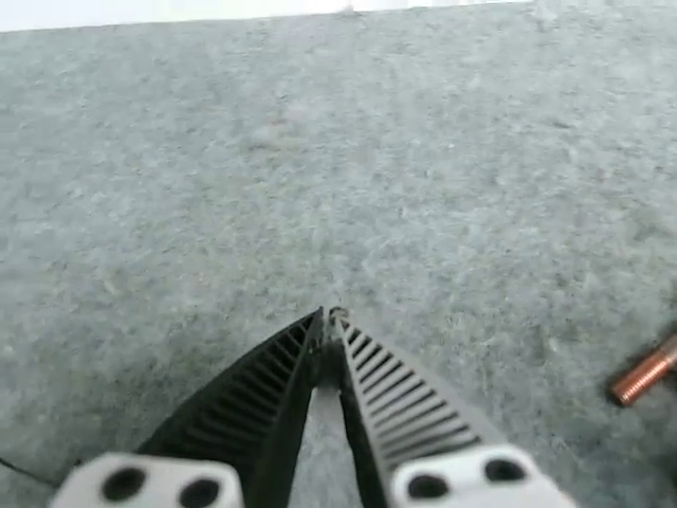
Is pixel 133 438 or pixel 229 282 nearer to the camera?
pixel 133 438

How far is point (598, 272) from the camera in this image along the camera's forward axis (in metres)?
0.230

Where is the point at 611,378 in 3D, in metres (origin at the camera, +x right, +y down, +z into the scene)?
(0.114, 0.051, 0.199)

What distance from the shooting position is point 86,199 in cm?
29.0

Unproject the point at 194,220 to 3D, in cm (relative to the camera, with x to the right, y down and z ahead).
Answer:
(-8.1, -2.0, 27.2)

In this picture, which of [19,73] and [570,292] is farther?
[19,73]

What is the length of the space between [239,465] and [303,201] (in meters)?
0.205

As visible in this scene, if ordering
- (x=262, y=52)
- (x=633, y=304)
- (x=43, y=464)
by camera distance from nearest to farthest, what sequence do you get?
(x=43, y=464) → (x=633, y=304) → (x=262, y=52)

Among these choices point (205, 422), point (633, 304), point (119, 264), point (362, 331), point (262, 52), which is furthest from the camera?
point (262, 52)

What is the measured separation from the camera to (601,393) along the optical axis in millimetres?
195

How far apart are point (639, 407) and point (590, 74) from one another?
235mm

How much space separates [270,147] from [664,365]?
0.237 meters

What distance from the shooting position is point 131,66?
0.381 metres

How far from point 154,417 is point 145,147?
0.187 metres

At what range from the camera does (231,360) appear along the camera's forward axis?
21.6cm

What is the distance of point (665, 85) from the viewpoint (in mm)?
314

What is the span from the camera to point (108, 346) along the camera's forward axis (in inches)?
8.89

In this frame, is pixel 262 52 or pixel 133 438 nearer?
pixel 133 438

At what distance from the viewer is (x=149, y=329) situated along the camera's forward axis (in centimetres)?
23.0

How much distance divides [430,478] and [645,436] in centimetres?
15.7

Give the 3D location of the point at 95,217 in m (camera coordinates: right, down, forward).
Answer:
(-0.141, -0.022, 0.280)

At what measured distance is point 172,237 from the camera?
26.5 cm

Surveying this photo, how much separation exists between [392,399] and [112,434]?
0.157 m
